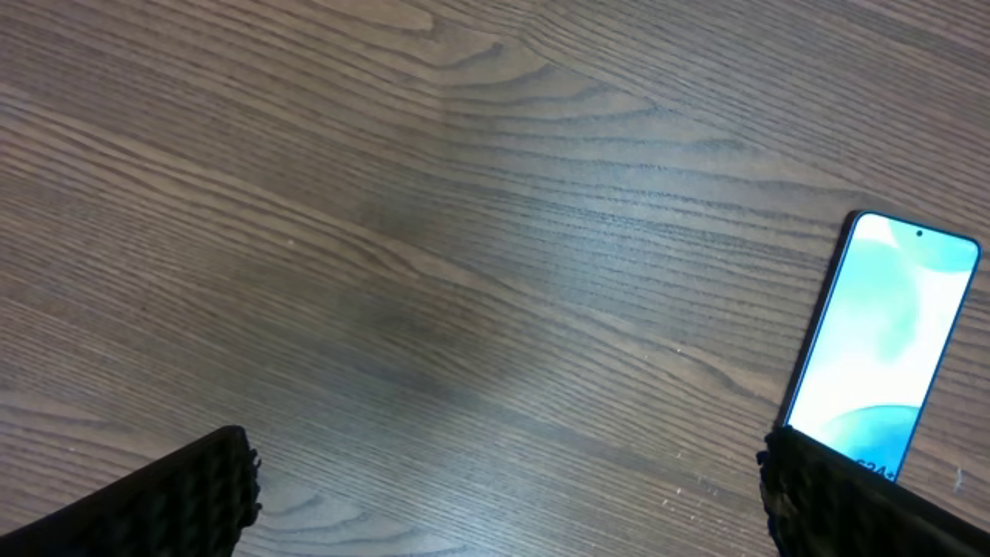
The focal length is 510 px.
How far should you strafe to line up with the phone near <902, 271>? (in mm)
231 mm right
How far is the phone near <902, 271> from where the picture was taken? (in mm)
282 mm
